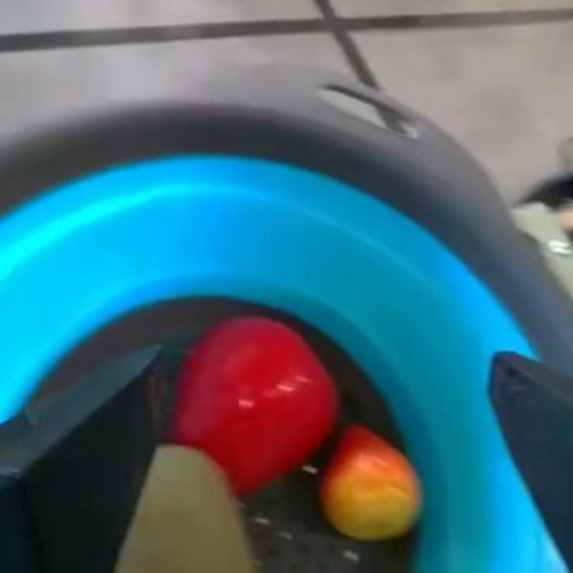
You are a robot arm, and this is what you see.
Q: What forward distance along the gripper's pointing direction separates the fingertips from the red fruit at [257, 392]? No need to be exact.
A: approximately 5 cm
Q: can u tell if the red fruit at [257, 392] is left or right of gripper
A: left
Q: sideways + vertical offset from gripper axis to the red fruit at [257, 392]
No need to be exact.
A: left by 2 cm / down by 3 cm
